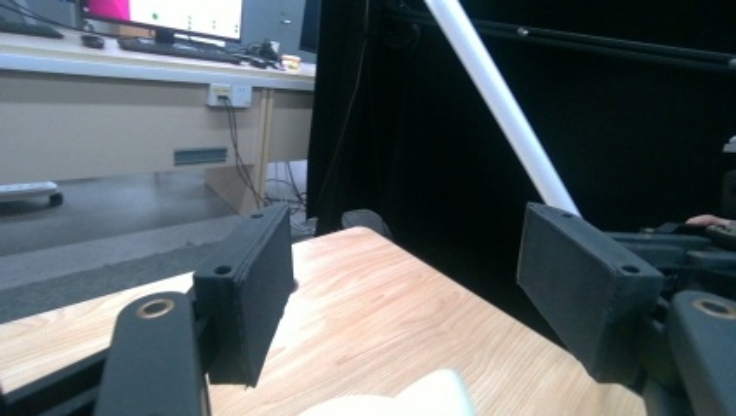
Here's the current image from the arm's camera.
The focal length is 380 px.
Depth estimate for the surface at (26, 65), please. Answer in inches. Approx. 41.9 inches
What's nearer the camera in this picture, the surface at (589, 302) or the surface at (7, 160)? The surface at (589, 302)
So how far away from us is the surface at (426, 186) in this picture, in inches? Approx. 61.9 inches
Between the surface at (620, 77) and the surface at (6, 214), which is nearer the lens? The surface at (620, 77)
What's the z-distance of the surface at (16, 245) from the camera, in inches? Approx. 54.2 inches
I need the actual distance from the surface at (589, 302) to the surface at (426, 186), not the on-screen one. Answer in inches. Approx. 59.7 inches
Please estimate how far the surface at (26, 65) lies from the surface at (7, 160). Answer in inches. Approx. 11.8 inches
